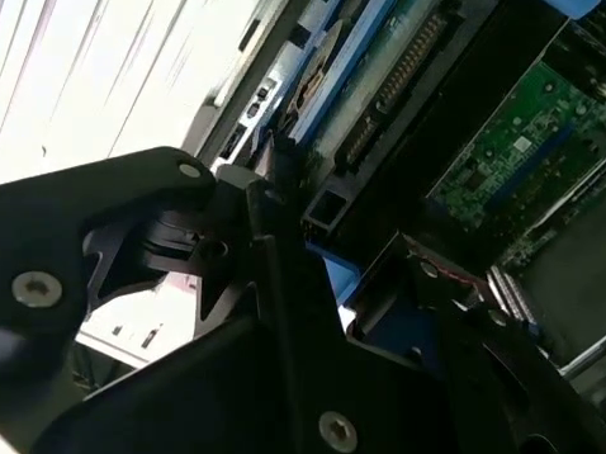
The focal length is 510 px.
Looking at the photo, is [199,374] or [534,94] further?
[534,94]

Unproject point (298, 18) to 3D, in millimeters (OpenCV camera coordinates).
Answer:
(-2, -114, 272)

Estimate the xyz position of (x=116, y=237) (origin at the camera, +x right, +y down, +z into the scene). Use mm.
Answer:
(-35, 2, 93)

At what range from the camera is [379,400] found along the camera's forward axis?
0.08m

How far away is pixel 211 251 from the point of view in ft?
0.36

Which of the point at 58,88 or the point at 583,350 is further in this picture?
the point at 58,88

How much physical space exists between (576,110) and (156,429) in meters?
0.49

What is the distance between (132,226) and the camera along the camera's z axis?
3.78 inches

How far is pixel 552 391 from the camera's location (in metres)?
0.10

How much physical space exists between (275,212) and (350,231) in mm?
30

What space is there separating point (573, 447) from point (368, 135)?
78mm

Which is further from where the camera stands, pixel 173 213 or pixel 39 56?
pixel 39 56

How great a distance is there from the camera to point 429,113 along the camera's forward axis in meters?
0.12

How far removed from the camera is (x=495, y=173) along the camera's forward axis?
0.48 metres

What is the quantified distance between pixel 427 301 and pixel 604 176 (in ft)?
1.50

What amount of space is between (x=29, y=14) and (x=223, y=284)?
1.450 feet

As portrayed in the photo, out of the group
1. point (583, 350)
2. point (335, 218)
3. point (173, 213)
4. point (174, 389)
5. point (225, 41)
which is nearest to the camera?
point (174, 389)

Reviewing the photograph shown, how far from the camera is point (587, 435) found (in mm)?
93

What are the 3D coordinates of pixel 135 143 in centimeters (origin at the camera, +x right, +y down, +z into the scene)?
(-16.8, -8.3, 49.7)

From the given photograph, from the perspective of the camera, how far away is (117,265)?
3.87 inches

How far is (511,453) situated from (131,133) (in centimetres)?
47.9

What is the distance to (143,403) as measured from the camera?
2.47 inches

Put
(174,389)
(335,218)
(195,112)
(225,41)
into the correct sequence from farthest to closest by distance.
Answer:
(195,112)
(225,41)
(335,218)
(174,389)
